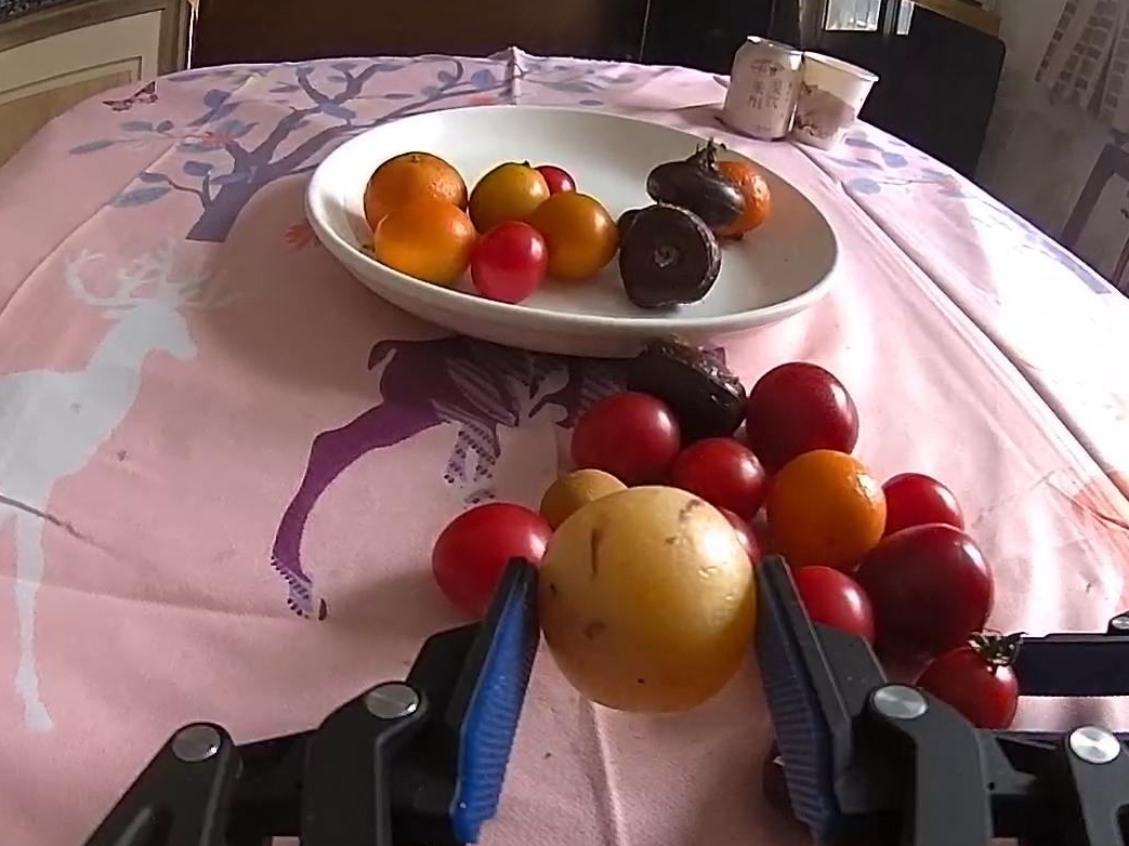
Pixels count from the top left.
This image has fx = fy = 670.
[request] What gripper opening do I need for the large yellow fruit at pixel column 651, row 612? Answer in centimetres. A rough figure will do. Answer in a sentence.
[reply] The large yellow fruit at pixel column 651, row 612 is approximately 4 cm in width.
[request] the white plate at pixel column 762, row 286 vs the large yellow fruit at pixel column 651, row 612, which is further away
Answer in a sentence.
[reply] Between the white plate at pixel column 762, row 286 and the large yellow fruit at pixel column 651, row 612, the more distant from the lens is the white plate.
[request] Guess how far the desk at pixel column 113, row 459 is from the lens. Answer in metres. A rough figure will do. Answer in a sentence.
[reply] The desk at pixel column 113, row 459 appears at a camera distance of 0.17 m.
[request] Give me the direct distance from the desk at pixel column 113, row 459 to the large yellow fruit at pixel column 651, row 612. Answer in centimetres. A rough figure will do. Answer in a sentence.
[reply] From the desk at pixel column 113, row 459 to the large yellow fruit at pixel column 651, row 612 it is 18 cm.
